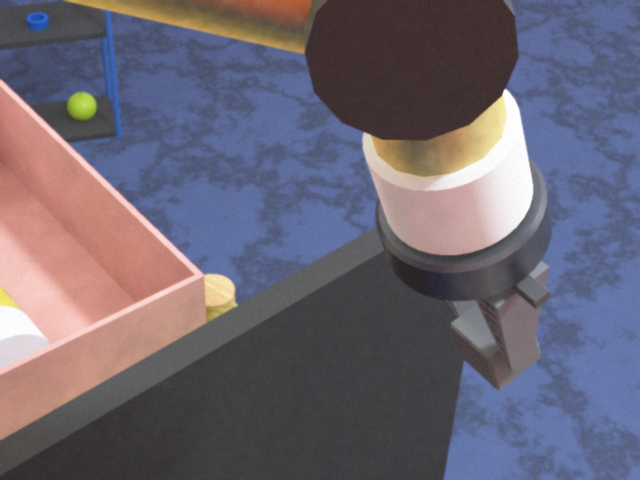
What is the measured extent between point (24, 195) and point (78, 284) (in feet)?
0.51

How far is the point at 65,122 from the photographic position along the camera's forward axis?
9.551 ft

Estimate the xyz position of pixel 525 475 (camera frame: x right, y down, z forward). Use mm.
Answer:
(377, 432, 2154)

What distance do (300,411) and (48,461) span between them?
20.2 cm

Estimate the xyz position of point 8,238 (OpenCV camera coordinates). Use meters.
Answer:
(-0.314, -0.002, 1.184)

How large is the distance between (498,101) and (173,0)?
13.6 centimetres

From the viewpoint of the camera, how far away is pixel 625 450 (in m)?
2.21

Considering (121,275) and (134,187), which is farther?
(134,187)

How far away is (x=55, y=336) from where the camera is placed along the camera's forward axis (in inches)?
42.66

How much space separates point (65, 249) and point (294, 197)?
1.58 metres

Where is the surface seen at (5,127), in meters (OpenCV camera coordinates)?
(-0.327, -0.117, 1.221)

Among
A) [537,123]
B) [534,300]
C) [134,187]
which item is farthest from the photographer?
[537,123]

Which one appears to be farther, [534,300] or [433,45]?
[534,300]

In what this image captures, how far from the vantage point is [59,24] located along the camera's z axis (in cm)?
272.3

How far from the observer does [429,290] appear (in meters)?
0.53

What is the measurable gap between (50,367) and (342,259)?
0.31m

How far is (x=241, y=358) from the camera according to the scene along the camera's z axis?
0.69m

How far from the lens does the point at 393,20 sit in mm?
400

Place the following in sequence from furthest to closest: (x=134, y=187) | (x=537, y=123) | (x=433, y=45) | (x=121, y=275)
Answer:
(x=537, y=123) → (x=134, y=187) → (x=121, y=275) → (x=433, y=45)

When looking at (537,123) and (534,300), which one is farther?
(537,123)

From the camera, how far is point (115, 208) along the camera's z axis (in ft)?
3.50

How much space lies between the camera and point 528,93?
10.208 ft
